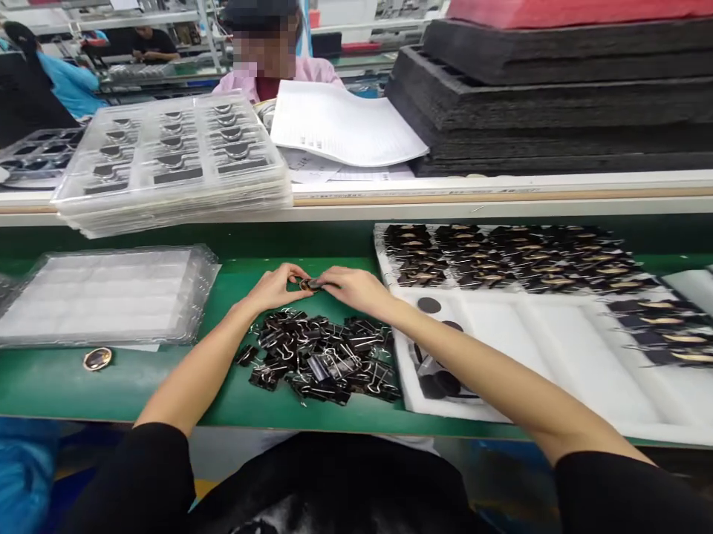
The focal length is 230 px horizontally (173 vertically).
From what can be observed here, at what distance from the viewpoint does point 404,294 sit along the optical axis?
1.537ft

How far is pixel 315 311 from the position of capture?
444 millimetres

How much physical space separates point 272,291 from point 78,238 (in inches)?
18.17

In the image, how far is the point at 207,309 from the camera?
39.8 cm

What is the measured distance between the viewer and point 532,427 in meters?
0.31

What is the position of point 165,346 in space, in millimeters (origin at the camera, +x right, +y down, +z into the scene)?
(-329, 188, 332)

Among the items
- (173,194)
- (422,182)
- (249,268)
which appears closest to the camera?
(173,194)

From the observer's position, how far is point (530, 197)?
1.175 feet

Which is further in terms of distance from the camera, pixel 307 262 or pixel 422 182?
pixel 307 262

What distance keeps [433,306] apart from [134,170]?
1.675 ft

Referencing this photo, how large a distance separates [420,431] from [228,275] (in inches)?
18.80

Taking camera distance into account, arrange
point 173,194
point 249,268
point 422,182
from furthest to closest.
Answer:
1. point 249,268
2. point 422,182
3. point 173,194

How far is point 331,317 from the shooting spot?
443 millimetres

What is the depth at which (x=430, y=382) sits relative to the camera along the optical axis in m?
0.38

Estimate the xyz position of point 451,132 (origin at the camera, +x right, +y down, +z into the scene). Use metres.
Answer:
(0.096, -0.195, 0.301)

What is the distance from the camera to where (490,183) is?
350 mm

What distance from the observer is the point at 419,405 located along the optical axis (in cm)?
34.8

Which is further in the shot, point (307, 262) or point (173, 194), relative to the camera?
point (307, 262)

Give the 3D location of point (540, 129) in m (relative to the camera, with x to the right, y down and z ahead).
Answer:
(0.182, -0.192, 0.320)

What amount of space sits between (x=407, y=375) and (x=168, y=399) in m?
0.33

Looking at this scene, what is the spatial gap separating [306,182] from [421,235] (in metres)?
0.31

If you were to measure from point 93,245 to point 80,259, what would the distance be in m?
0.05
